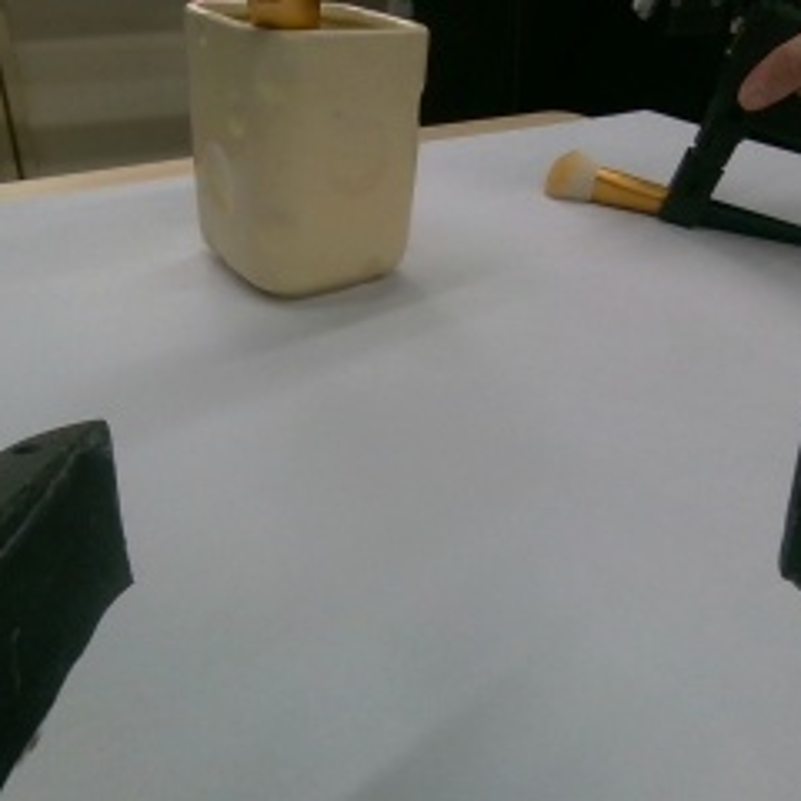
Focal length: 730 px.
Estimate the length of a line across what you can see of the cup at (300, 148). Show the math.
Physical size ≈ 9.8 cm
Edges: (191, 148), (415, 148)
Size in pixels = 415 - 191 = 224 px
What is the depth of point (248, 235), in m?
0.304
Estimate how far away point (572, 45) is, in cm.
137.3
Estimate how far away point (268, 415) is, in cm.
25.1
